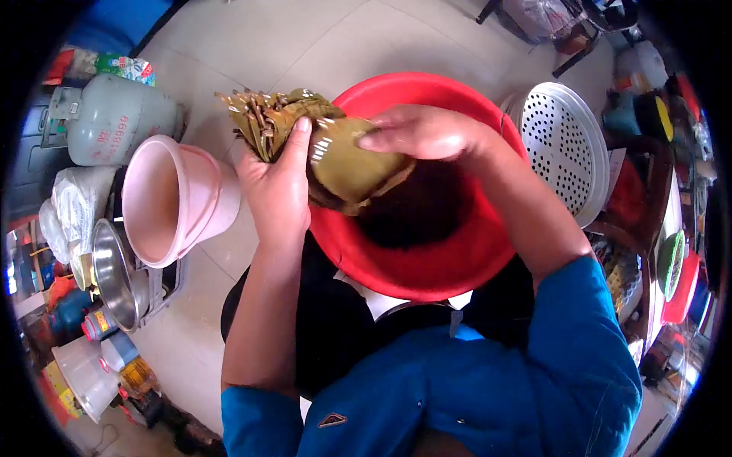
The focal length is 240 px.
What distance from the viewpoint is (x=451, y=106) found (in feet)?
1.062

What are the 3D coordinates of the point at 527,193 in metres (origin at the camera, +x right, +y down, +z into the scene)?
(0.169, -0.048, 0.203)

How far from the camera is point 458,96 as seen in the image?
0.314m

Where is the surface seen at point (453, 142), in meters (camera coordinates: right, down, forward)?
(0.082, -0.092, 0.201)

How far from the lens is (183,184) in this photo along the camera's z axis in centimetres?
37.0

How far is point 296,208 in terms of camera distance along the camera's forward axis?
193 mm

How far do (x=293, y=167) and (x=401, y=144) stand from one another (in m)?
0.099

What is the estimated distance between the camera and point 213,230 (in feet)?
1.727

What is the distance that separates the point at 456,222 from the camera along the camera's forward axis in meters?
0.551

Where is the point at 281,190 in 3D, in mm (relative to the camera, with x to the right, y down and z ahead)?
(-70, -40, 180)

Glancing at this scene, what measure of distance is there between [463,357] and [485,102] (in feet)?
1.250

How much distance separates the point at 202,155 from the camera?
49.0 cm

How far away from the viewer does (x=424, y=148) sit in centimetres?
20.3

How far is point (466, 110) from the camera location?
12.67 inches

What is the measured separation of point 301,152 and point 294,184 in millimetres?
29

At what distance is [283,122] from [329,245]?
8.95 inches
